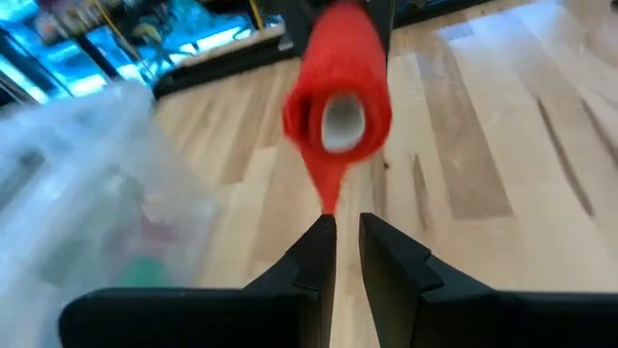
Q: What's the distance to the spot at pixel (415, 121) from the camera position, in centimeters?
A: 34.2 centimetres
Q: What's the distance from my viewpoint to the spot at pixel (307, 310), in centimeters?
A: 4.8 centimetres
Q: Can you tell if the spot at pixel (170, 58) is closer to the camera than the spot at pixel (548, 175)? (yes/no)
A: no
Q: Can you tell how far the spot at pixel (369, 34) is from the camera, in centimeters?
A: 13.8 centimetres
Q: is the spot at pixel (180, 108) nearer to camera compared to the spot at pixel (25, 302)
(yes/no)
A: no
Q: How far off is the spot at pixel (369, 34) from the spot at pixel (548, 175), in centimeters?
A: 20.8 centimetres
